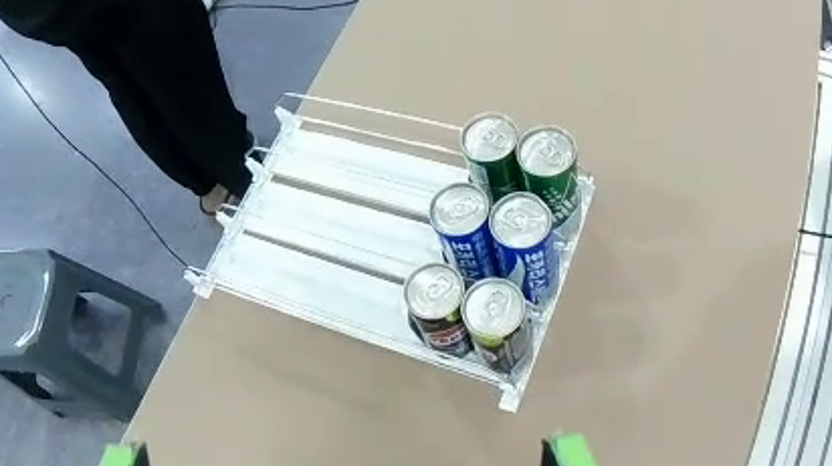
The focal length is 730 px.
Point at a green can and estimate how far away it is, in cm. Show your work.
Pixel: (491, 136)
Edges: (466, 160), (516, 153)
Span in the image = sqrt((516 - 466)^2 + (160 - 153)^2) = 50 px
Real span: about 4.4 cm
Depth = focal length * real span / span in the image = 730 * 4.4 / 50 = 64.2 cm
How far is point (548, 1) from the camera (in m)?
0.855
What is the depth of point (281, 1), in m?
2.343
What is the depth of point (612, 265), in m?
0.685
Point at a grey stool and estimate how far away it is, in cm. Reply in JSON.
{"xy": [25, 301], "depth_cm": 150.3}
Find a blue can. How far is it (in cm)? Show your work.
Pixel: (459, 210)
Edges: (441, 236), (489, 230)
Span in the image = sqrt((489 - 441)^2 + (236 - 230)^2) = 48 px
Real span: about 4.0 cm
Depth = focal length * real span / span in the image = 730 * 4.0 / 48 = 60.8 cm
